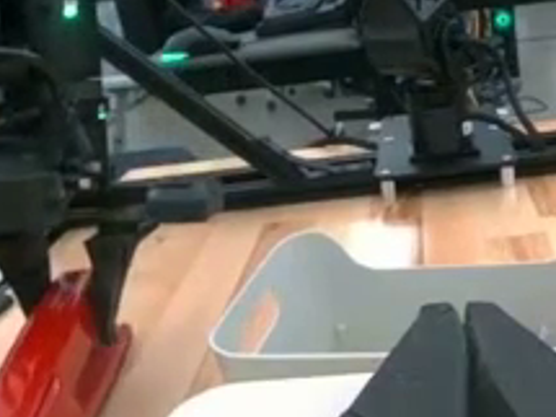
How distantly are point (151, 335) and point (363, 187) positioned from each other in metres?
0.272

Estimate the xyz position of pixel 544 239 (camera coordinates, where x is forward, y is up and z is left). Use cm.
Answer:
(60.3, -2.3, -19.8)

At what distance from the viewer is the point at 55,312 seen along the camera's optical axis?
0.495 m

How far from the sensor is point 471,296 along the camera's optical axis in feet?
1.475

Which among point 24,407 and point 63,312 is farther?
point 63,312

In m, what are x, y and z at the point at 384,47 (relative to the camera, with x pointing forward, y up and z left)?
(0.713, 0.137, -0.093)

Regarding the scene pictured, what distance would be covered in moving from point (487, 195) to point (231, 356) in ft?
1.389

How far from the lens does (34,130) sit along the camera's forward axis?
461 millimetres

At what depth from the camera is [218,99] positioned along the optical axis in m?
1.303

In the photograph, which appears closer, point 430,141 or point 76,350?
point 76,350

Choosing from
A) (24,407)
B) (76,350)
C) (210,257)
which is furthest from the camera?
(210,257)

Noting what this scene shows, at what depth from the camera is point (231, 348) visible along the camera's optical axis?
0.385 metres

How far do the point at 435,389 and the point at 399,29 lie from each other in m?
0.644

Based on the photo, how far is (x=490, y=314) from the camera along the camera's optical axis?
100 mm

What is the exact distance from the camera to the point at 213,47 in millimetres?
1290

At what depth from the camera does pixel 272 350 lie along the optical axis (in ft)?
1.401

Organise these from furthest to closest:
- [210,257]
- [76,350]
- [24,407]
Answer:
[210,257], [76,350], [24,407]

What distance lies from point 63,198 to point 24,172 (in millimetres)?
23

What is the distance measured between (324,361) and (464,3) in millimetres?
944

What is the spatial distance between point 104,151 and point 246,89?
2.647ft

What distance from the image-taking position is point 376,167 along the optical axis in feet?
2.515

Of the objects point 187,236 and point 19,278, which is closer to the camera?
point 19,278

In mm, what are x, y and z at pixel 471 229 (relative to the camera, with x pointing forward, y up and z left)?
(649, -16, -154)
